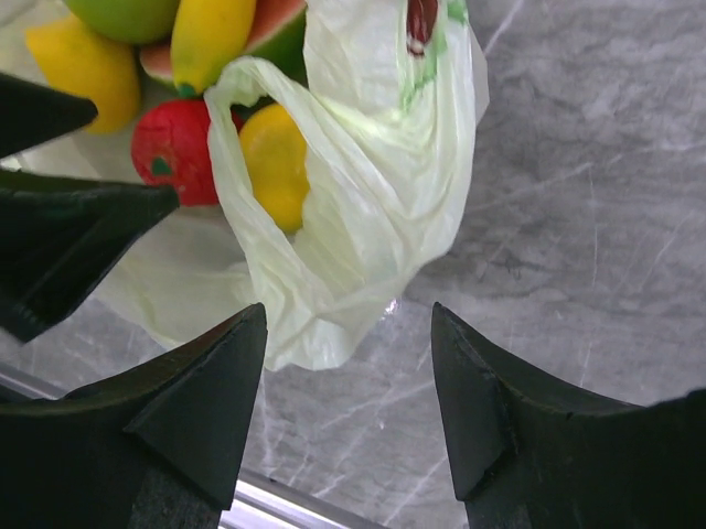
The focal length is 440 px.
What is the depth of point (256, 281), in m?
0.185
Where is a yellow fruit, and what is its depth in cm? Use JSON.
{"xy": [82, 63], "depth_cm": 26.4}
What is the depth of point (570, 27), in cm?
23.2
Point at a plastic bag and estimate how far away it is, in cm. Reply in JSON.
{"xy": [386, 116], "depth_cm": 14.3}
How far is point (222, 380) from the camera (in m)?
0.103
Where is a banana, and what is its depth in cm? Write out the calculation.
Location: (212, 28)
Endpoints: (171, 48), (243, 48)
Apparent size = 243 − 171 = 72 px
Actual size ≈ 3.6 cm
Distance from the camera = focal length × actual size / apparent size = 440 × 3.6 / 72 = 22.0 cm
